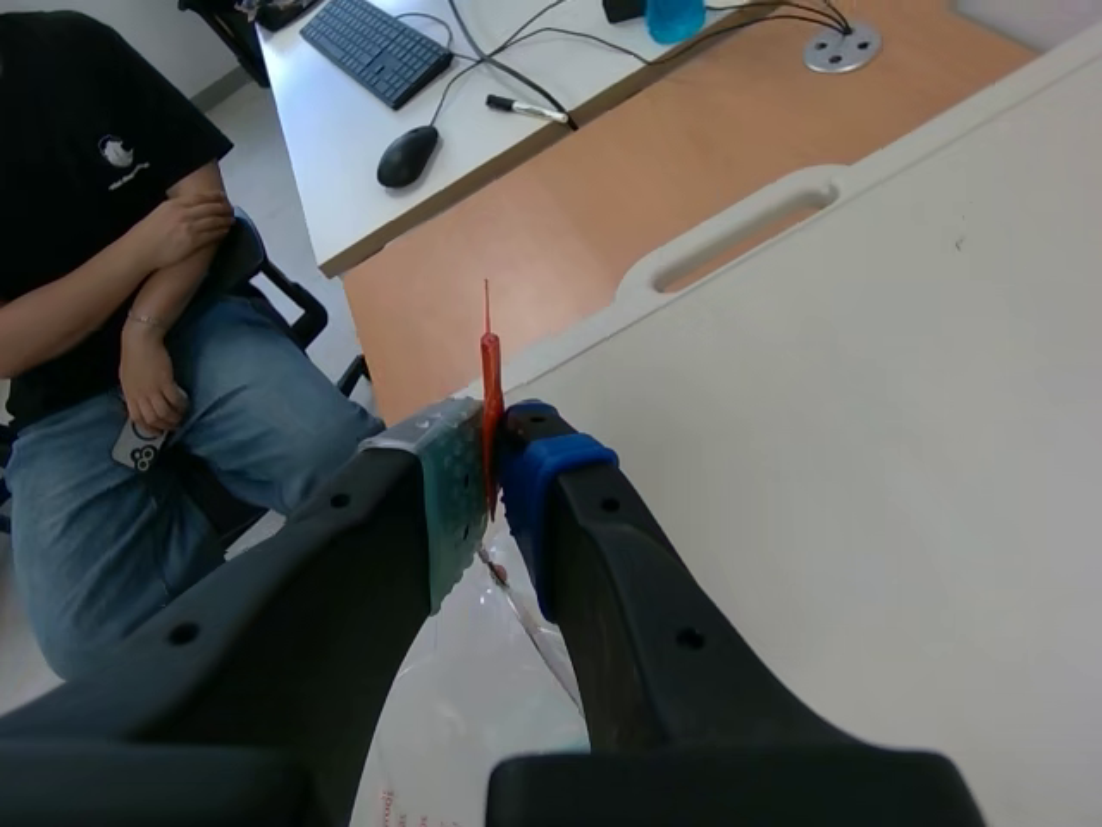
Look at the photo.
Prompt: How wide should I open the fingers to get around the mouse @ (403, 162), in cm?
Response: 5.3 centimeters

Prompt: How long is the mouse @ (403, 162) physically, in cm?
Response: 9.8 centimeters

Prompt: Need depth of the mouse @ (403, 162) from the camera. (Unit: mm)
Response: 823 millimeters

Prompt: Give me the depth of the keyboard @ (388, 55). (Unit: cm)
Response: 99.2 centimeters

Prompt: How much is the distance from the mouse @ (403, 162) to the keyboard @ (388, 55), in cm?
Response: 28.6 centimeters

